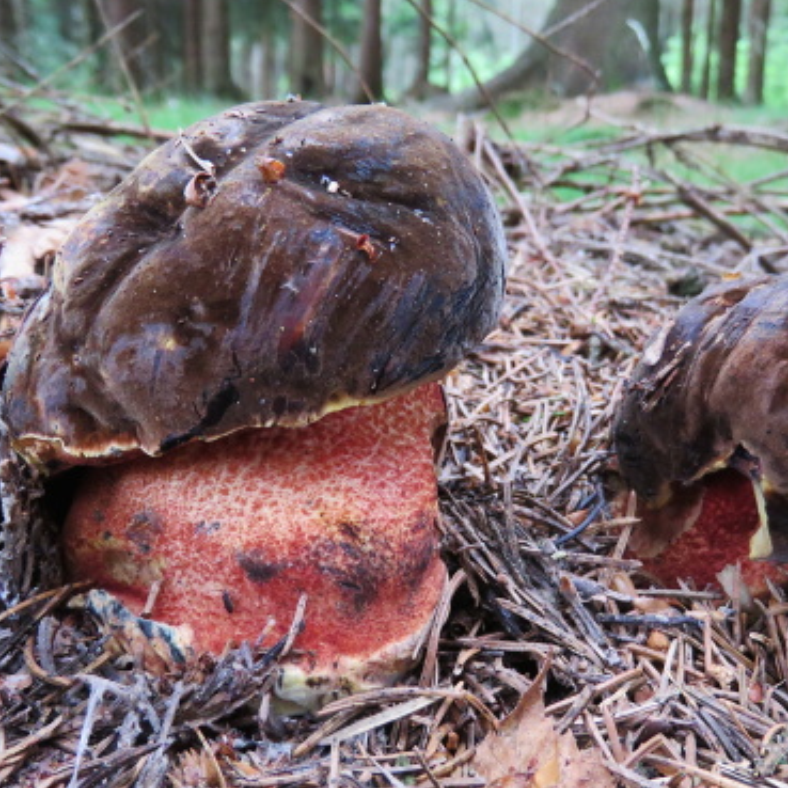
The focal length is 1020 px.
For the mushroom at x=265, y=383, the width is 9.7 cm.
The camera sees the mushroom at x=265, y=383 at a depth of 17.0 cm.
